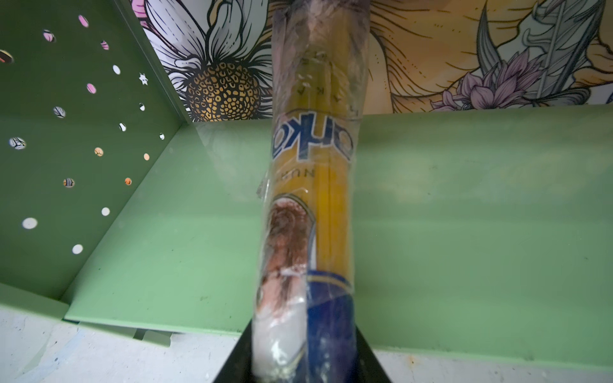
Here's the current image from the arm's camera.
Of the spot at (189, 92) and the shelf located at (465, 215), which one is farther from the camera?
Measured from the camera, the farther of the shelf located at (465, 215) and the spot at (189, 92) is the spot at (189, 92).

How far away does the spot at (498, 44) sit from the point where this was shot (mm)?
From the viewpoint of this photo, the spot at (498, 44) is 221 mm away.

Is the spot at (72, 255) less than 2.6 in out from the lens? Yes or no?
no

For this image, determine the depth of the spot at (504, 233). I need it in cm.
The camera sees the spot at (504, 233) at a depth of 13.2 cm.

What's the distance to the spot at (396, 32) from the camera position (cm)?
The camera sees the spot at (396, 32) at a depth of 21.8 cm.

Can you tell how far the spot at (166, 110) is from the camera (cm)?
The spot at (166, 110) appears at a camera distance of 22.2 cm.

